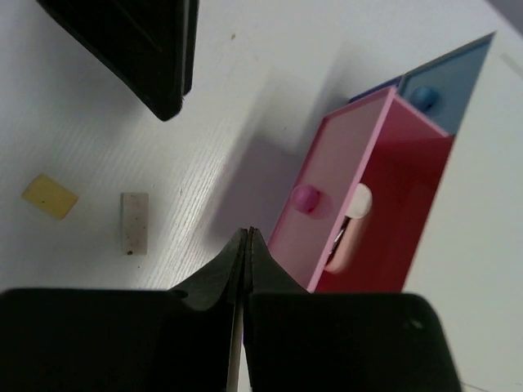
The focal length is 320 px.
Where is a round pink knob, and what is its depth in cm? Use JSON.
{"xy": [306, 195], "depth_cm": 20.3}
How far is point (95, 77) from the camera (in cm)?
26.9
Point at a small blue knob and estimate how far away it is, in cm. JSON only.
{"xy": [423, 97], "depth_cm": 23.6}
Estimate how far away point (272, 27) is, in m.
0.325
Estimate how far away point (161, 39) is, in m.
0.147
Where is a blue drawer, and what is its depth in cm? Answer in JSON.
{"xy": [438, 87], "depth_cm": 23.3}
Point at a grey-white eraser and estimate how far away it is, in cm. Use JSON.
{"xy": [135, 203], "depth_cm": 27.4}
